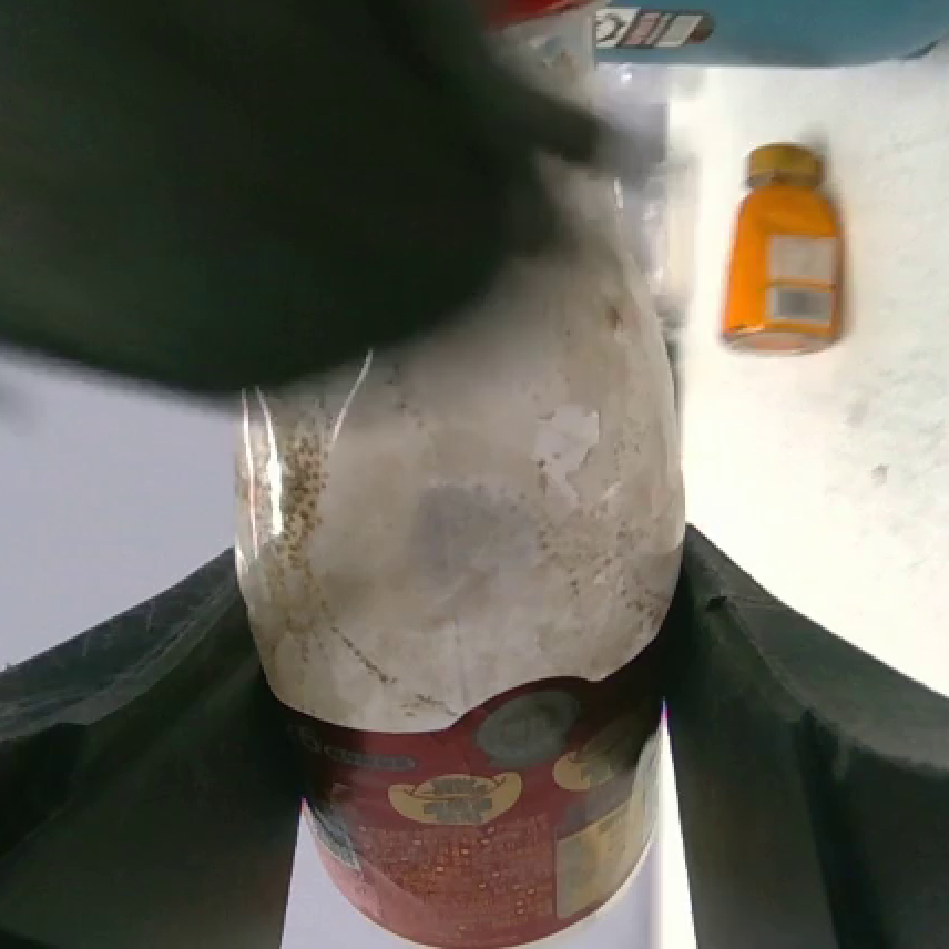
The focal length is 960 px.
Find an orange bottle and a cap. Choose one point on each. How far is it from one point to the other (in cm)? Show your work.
Orange bottle: pixel (790, 245), depth ≈ 53.6 cm
Cap: pixel (783, 160), depth ≈ 55.2 cm
Difference across the image ≈ 5.2 cm
Depth difference = 55.2 - 53.6 = 1.6 cm
Straight-line distance = √(difference across the image² + depth difference²) = √(5.2² + 1.6²) = 5.4 cm
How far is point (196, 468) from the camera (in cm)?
69.7
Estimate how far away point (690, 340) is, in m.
0.739
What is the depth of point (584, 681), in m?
0.107
